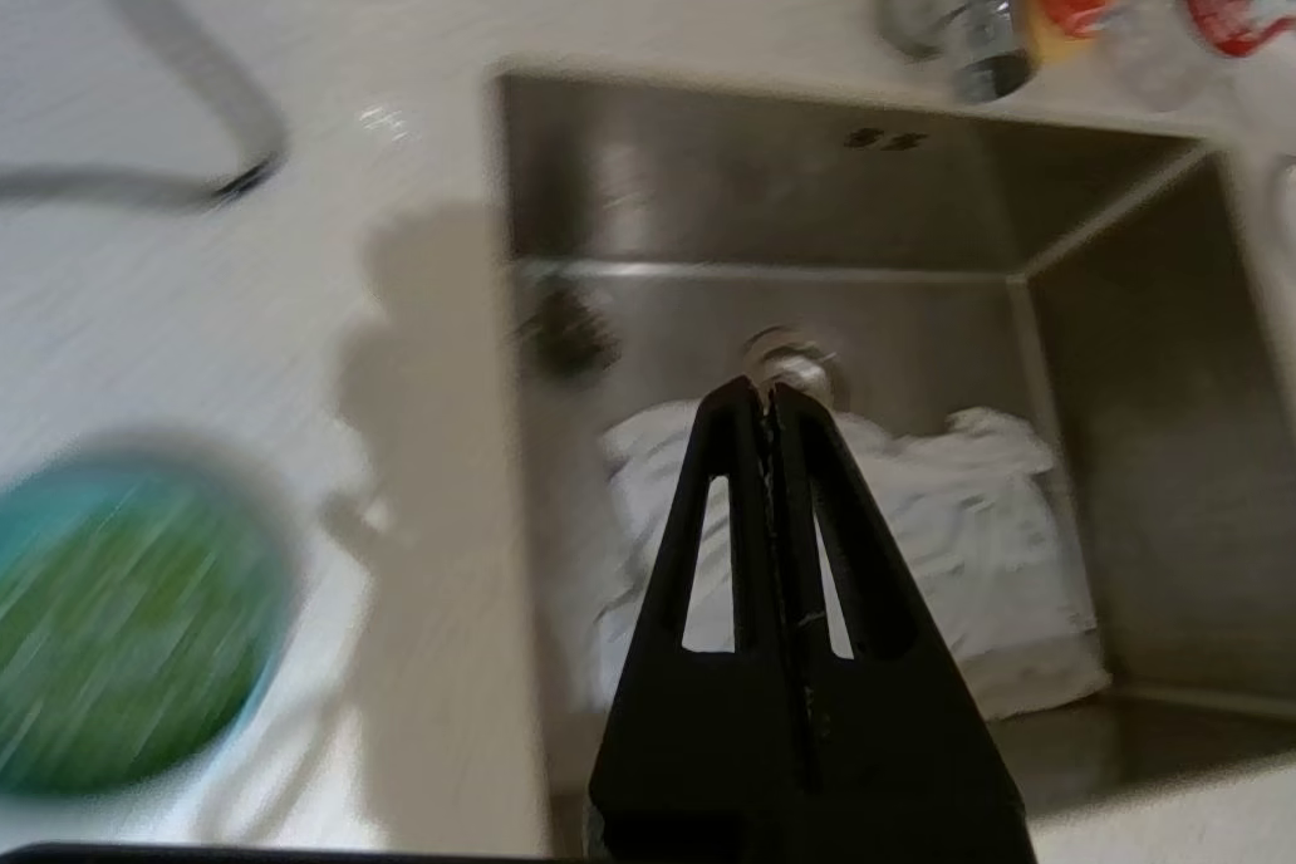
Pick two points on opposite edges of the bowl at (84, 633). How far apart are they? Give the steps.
Real span ≈ 12.5 cm
Opposite edges: (19, 480), (145, 777)
Span in pixels = √((145 − 19)² + (777 − 480)²) = 323 px
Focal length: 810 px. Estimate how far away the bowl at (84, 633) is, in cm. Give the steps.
Distance = focal length × real span / span in pixels = 810 × 12.5 / 323 = 31.3 cm
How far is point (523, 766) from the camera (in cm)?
34.0
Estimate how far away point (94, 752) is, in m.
0.29
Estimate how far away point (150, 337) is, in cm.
33.5
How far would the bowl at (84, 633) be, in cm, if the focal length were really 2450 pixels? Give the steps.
Distance = focal length × real span / span in pixels = 2450 × 12.5 / 323 = 94.8 cm
